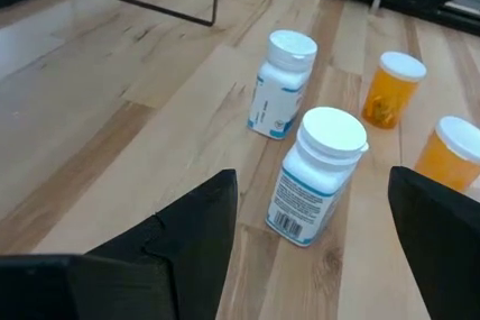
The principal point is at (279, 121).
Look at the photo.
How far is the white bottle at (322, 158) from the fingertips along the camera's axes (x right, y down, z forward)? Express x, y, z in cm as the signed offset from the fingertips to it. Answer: [1.4, 0.2, 9.4]
